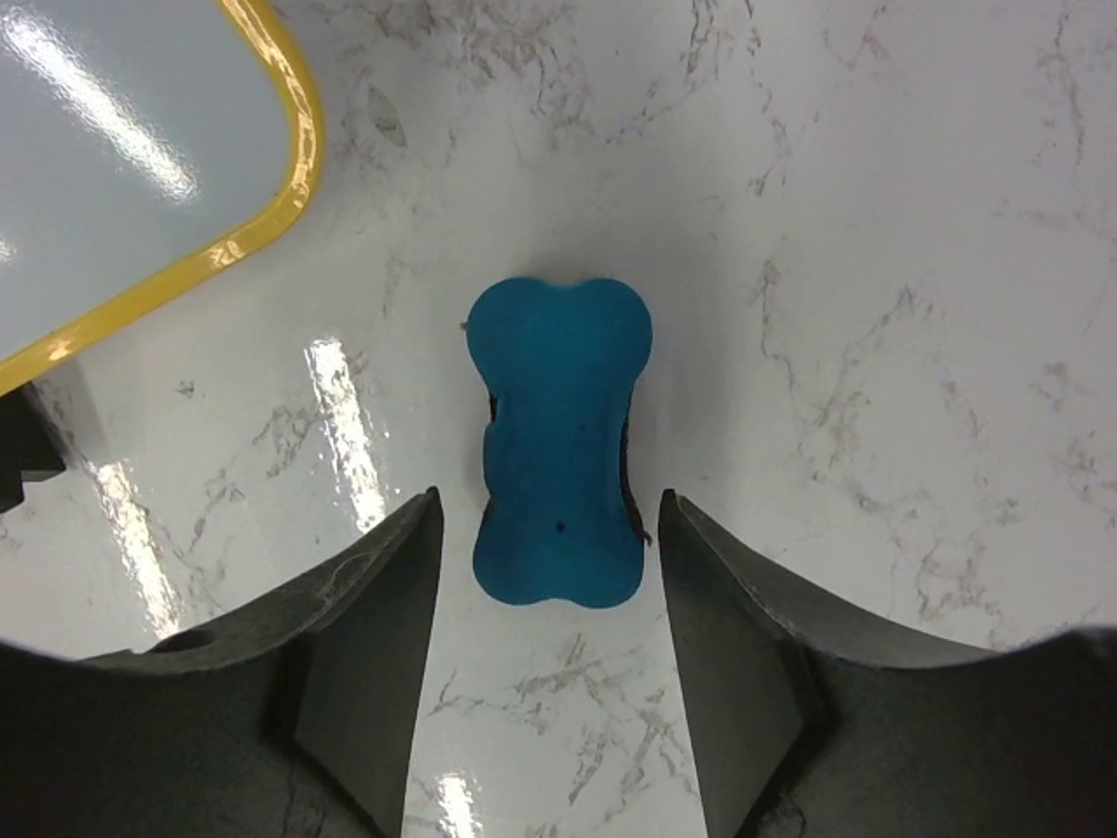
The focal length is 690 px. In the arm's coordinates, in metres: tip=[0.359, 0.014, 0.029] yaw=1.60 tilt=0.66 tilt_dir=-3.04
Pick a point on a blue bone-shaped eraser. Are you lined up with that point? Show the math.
Blue bone-shaped eraser: pixel (561, 353)
Going straight down, the gripper lands at: (546, 515)
Offset right in the picture: about 0.004 m
Offset up in the picture: about 0.036 m
Picture right, in the arm's axes = (cos(yaw), sin(yaw)) = (cos(1.60), sin(1.60)) = (-0.029, 1.000)
Picture up, in the arm's axes = (-sin(yaw), cos(yaw)) = (-1.000, -0.029)
Move = offset right * picture right + offset up * picture up = 0.004 * (-0.029, 1.000) + 0.036 * (-1.000, -0.029) = (-0.036, 0.003) m
Target = tip + move = (0.359, 0.014) + (-0.036, 0.003) = (0.323, 0.017) m
Length of the move = sqrt((-0.036)^2 + 0.003^2) = 0.036 m
Lined up (within 0.02 m)? 0.036 >= 0.02, so no
